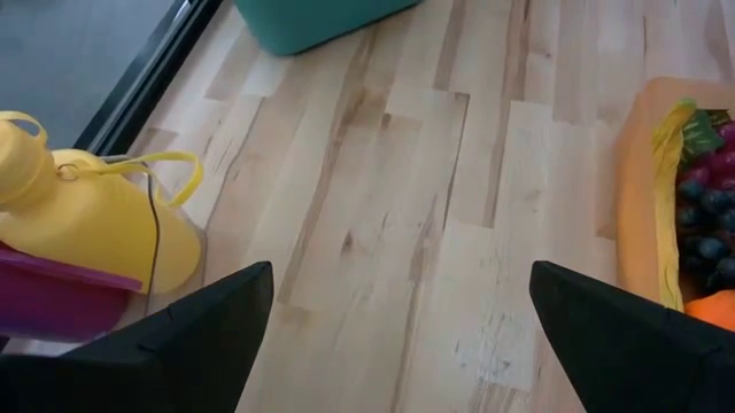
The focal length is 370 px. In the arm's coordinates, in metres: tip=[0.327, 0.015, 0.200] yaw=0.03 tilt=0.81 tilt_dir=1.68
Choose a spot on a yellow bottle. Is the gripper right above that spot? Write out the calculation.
Yellow bottle: at (77, 221)
Spot straight below the gripper: (405, 349)
Offset right in the image: about -0.194 m
Offset up in the image: about 0.061 m
Image right, in the arm's axes = (cos(yaw), sin(yaw)) = (cos(0.03), sin(0.03)) = (1.000, 0.030)
Image up, in the arm's axes = (-sin(yaw), cos(yaw)) = (-0.030, 1.000)
Move = offset right * image right + offset up * image up = -0.194 * (1.000, 0.030) + 0.061 * (-0.030, 1.000) = (-0.196, 0.055) m
New position = tip + move = (0.327, 0.015) + (-0.196, 0.055) = (0.131, 0.070) m
Distance to move = sqrt((-0.196)^2 + 0.055^2) = 0.204 m
Lined up (within 0.02 m)? 0.204 >= 0.02, so no
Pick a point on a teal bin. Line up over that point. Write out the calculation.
Teal bin: at (292, 24)
Spot straight below the gripper: (405, 349)
Offset right in the image: about -0.111 m
Offset up in the image: about 0.335 m
Image right, in the arm's axes = (cos(yaw), sin(yaw)) = (cos(0.03), sin(0.03)) = (1.000, 0.030)
Image up, in the arm's axes = (-sin(yaw), cos(yaw)) = (-0.030, 1.000)
Move = offset right * image right + offset up * image up = -0.111 * (1.000, 0.030) + 0.335 * (-0.030, 1.000) = (-0.121, 0.332) m
New position = tip + move = (0.327, 0.015) + (-0.121, 0.332) = (0.206, 0.347) m
Distance to move = sqrt((-0.121)^2 + 0.332^2) = 0.353 m
Lined up before the move (within 0.02 m)? 0.353 >= 0.02, so no
